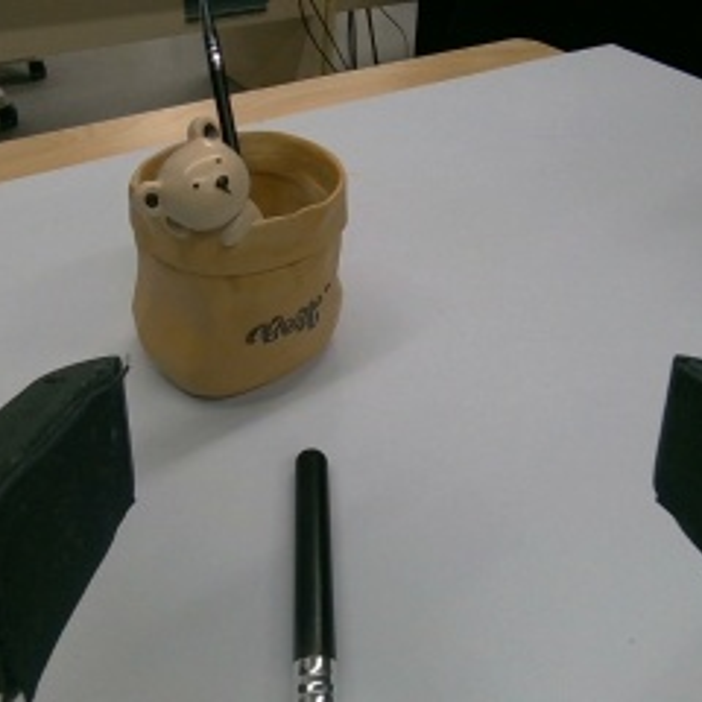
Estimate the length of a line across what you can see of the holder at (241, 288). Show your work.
Actual size ≈ 7.6 cm
Opposite edges: (130, 214), (346, 214)
Size in pixels = 346 − 130 = 216 px
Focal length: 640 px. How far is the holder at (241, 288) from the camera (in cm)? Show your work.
Distance from the camera = focal length × actual size / size in pixels = 640 × 7.6 / 216 = 22.5 cm
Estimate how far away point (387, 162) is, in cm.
40.8
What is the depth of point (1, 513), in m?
0.06
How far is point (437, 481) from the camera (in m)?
0.23
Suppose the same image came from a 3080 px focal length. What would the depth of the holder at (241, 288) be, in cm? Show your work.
Distance from the camera = focal length × actual size / size in pixels = 3080 × 7.6 / 216 = 108.4 cm
